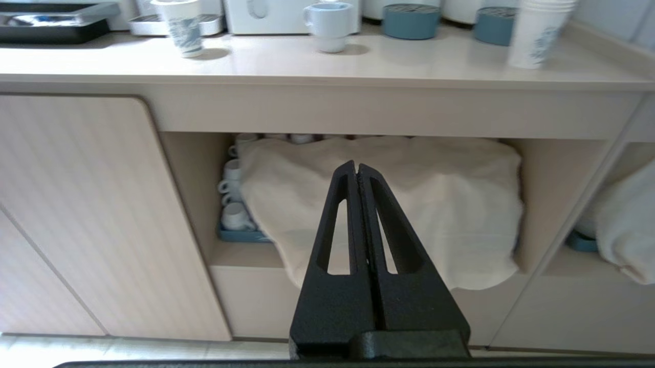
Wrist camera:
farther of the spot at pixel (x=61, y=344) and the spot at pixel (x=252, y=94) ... the spot at pixel (x=61, y=344)
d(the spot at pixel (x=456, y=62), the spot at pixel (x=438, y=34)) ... 19.1 cm
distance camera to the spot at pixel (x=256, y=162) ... 85.6 cm
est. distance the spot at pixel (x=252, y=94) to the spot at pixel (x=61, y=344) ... 112.8 cm
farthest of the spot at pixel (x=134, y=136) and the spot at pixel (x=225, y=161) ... the spot at pixel (x=225, y=161)
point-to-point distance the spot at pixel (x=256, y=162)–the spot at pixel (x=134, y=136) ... 30.8 cm
